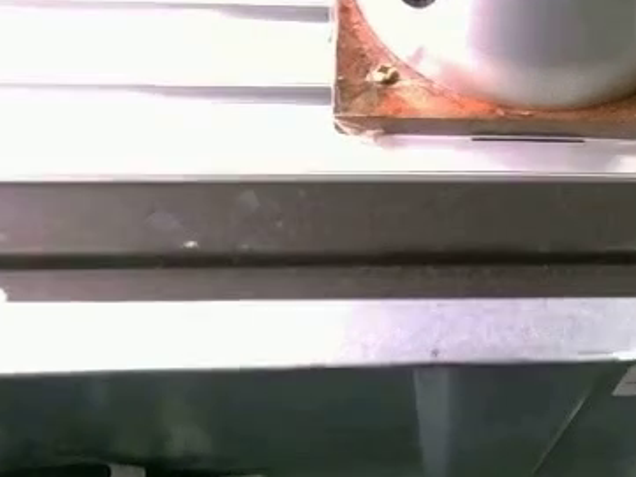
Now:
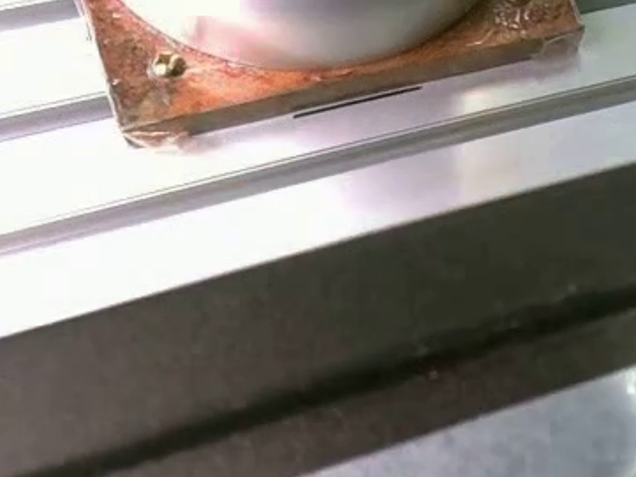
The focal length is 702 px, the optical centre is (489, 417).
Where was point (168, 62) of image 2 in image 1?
[386, 72]
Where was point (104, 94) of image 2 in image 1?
[330, 85]
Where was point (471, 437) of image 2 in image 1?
[556, 305]
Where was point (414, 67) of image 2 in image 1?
[584, 123]
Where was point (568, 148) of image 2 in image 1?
out of view
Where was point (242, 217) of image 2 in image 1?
hidden
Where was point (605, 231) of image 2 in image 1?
out of view
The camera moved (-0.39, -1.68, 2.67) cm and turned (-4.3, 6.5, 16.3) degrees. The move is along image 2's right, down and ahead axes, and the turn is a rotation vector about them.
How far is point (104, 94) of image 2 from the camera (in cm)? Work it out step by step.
In image 1: (330, 85)
Lens distortion: small
With the camera's turn undone = (330, 85) rotated by (4.3, -6.5, -16.3) degrees = (134, 79)
Disparity in x = 134 - 104 = 30 px
Pixels from centre = 134 - 489 = -355 px
Depth = (focal length * move right - pixels from centre * move ahead) / disparity = (702 * (-0.39) - (-355) * 2.67) / 30 = (-273.78 - (-947.85)) / 30 = 674.07 / 30 = 22.5 cm
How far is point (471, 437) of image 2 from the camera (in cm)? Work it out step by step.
In image 1: (556, 305)
Lens distortion: small
With the camera's turn undone = (556, 305) rotated by (4.3, -6.5, -16.3) degrees = (436, 248)
Disparity in y = 248 - 437 = -189 px
Pixels from centre = 248 - 417 = -169 px
Depth = (focal length * move down - pixels from centre * move ahead) / disparity = (702 * (-1.68) - (-169) * 2.67) / (-189) = (-1179.36 - (-451.23)) / (-189) = -728.13 / (-189) = 3.9 cm
